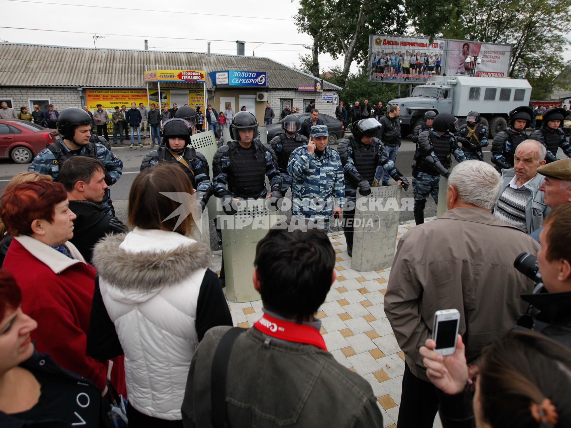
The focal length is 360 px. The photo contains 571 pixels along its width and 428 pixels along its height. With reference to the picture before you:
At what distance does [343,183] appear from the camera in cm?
451

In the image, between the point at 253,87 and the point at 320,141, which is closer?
the point at 320,141

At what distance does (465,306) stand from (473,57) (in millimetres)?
32094

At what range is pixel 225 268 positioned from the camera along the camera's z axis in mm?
4047

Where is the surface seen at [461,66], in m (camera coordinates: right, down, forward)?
(13.78, -11.57, 28.21)

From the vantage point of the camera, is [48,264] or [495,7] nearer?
[48,264]

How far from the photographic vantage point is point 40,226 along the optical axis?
5.86ft

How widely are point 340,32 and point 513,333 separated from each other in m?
31.5

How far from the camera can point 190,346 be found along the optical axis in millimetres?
1589

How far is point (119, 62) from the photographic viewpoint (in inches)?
883

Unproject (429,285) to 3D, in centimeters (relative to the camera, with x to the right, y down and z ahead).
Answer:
(73, 37, 185)

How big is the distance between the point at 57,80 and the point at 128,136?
5.35m

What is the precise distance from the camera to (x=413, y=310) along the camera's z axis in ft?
6.26

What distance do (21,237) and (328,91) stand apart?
25.2 m

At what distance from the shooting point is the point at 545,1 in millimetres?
29789

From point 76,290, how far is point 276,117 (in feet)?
76.2

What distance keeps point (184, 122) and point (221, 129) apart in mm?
14975

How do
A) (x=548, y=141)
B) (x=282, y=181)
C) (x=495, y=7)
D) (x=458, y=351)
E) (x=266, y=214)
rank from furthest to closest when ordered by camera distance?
1. (x=495, y=7)
2. (x=548, y=141)
3. (x=282, y=181)
4. (x=266, y=214)
5. (x=458, y=351)

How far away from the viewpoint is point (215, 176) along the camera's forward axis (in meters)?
4.21

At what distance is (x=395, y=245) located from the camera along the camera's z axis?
4.95m

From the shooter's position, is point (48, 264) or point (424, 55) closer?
point (48, 264)

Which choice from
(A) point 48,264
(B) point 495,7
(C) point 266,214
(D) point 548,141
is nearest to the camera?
(A) point 48,264

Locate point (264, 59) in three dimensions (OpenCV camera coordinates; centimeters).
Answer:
(-162, -1168, 2731)
